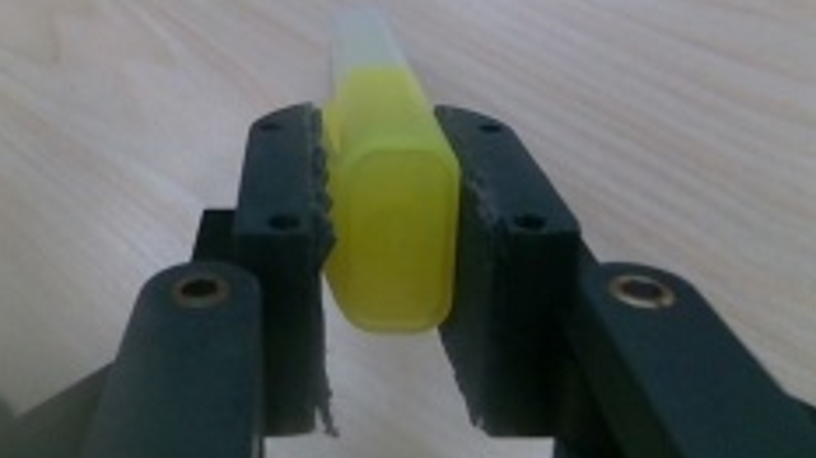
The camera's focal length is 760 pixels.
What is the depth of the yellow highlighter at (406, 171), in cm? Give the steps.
Real span ≈ 1.5 cm
Endpoints: (328, 174), (461, 170)
Apparent span = sqrt((461 - 328)^2 + (174 - 170)^2) = 133 px
Distance from the camera = focal length * real span / apparent span = 760 * 1.5 / 133 = 8.6 cm
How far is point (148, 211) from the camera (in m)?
0.192
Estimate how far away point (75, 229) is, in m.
0.190
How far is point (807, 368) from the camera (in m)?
0.150
